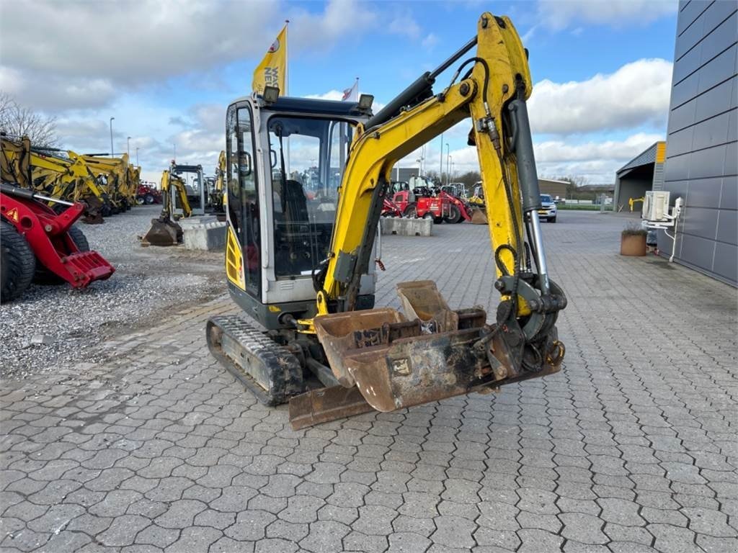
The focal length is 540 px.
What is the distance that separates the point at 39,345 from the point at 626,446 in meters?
5.78

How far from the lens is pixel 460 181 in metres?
72.9

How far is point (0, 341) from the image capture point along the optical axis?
5.95 m

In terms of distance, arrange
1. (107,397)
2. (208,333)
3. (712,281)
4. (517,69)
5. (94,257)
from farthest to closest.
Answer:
(712,281), (94,257), (208,333), (107,397), (517,69)

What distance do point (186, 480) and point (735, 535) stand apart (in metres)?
3.11

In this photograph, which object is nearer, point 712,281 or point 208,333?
point 208,333

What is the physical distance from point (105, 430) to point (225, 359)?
150cm

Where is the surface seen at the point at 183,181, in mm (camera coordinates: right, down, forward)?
(-7650, -3907, 22156)

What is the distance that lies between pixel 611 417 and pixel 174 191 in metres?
20.5

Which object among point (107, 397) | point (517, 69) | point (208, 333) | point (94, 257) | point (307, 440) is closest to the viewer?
point (517, 69)

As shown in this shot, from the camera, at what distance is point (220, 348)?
5.64m

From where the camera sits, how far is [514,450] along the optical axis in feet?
12.3

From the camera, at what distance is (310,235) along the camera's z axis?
4.94 m

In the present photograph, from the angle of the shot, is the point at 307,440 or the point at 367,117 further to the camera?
the point at 367,117

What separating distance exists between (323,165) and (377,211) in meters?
1.05

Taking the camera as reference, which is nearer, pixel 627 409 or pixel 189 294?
pixel 627 409

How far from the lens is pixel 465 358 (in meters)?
3.14

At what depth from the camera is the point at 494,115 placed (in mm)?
3092

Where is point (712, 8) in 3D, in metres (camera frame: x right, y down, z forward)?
(7.76, -6.06, 12.14)

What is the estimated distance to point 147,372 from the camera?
5219mm

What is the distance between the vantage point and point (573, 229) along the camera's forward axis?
25.5 metres

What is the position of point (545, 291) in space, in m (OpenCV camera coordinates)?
(0.99, 0.09, 3.02)

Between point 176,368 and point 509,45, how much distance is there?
4210mm
